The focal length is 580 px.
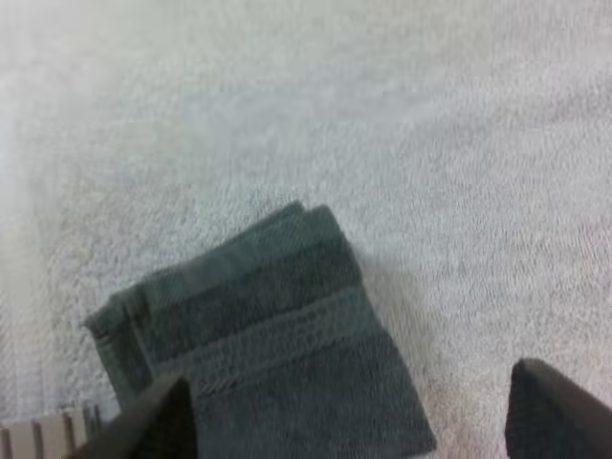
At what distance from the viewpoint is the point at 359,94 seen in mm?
360

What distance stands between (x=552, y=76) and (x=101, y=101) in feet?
0.91

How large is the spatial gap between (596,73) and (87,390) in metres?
0.36

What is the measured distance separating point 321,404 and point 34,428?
0.17 m

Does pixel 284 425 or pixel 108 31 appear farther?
pixel 108 31

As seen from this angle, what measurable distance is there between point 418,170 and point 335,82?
0.07m

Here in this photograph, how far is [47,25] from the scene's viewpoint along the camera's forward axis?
377mm

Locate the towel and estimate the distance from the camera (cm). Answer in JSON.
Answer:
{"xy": [278, 326], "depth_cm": 30.0}

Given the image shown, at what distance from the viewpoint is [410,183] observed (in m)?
0.35

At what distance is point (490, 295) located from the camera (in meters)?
0.34

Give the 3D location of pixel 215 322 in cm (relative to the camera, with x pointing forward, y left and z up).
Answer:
(30.4, 5.3, -4.3)

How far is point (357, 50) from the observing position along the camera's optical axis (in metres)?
0.36

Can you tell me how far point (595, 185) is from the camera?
34.5 cm

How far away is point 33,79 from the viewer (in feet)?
1.22

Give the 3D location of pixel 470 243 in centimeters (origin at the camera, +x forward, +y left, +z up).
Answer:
(34.4, -9.1, -0.2)

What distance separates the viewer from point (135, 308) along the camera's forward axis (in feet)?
1.01
